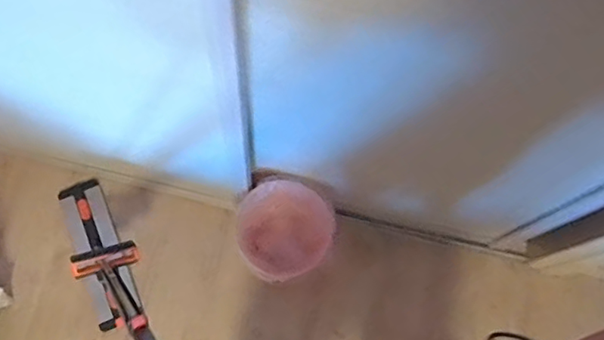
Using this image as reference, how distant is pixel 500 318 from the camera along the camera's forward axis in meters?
1.482

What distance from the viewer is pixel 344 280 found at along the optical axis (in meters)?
1.469

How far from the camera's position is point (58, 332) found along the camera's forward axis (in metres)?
1.409

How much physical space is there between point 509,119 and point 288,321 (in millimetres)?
774

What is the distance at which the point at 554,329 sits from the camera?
4.876ft

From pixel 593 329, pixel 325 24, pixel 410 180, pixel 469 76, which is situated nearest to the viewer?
pixel 325 24

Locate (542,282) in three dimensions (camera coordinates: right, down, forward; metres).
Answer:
(0.629, 0.298, 1.503)

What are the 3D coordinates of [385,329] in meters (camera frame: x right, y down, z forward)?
(0.216, 0.420, 1.467)

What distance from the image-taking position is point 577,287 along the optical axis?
1508 mm

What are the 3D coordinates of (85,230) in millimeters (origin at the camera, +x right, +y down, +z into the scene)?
(-610, 171, 1496)

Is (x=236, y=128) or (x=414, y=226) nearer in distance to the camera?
(x=236, y=128)

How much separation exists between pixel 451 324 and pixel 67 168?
1137 mm

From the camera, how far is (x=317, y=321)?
57.80 inches

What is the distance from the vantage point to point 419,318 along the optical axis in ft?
4.828

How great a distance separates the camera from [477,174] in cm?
123.7

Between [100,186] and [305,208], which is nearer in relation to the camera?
[305,208]

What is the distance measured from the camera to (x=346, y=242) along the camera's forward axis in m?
1.472

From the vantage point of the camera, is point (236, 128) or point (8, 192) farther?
point (8, 192)

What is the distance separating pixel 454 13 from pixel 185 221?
3.217 feet

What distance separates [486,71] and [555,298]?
830 mm

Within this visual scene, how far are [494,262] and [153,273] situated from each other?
92.7 cm

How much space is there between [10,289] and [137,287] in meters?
0.351

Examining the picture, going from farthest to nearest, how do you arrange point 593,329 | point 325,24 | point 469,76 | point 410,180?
point 593,329
point 410,180
point 469,76
point 325,24
